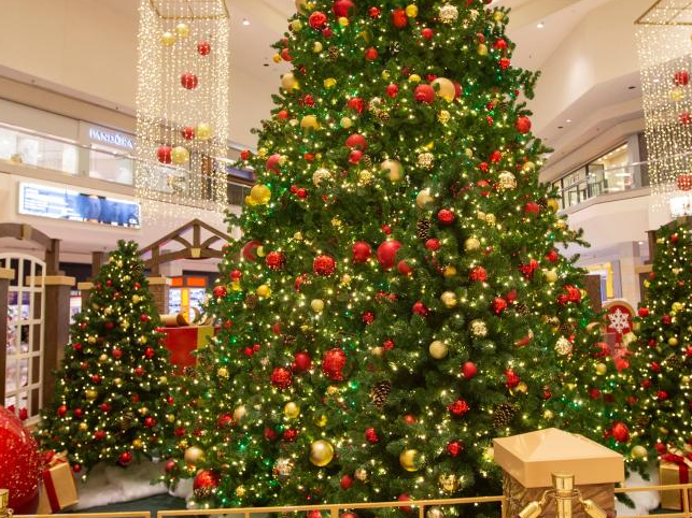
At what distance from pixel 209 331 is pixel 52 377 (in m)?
1.94

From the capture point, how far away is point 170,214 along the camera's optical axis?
14.3 meters

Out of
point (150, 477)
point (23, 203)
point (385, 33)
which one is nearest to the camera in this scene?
point (385, 33)

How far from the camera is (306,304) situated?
145 inches

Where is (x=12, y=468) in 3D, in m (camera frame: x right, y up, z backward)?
(-1.80, -1.13, -3.35)

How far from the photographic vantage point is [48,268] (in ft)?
22.3

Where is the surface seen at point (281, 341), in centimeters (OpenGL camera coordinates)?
(-40, -52, -383)

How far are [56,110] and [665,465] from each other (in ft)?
50.2

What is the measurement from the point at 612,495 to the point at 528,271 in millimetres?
1590

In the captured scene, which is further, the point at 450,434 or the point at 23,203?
the point at 23,203

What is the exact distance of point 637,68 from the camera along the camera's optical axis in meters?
14.3

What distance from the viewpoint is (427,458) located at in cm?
269

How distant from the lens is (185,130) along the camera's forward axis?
429 inches

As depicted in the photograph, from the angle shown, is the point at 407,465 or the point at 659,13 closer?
the point at 407,465

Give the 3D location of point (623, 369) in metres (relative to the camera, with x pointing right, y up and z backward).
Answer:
(2.25, -0.89, -4.76)

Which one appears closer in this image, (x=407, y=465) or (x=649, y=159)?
(x=407, y=465)

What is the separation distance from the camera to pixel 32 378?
671cm

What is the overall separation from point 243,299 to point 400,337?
67.8 inches

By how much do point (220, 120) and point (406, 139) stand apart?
1067cm

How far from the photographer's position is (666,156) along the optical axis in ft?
44.7

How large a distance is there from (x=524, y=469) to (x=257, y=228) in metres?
2.68

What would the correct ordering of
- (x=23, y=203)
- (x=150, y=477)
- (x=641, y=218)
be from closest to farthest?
(x=150, y=477) < (x=23, y=203) < (x=641, y=218)

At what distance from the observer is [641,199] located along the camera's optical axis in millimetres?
15198
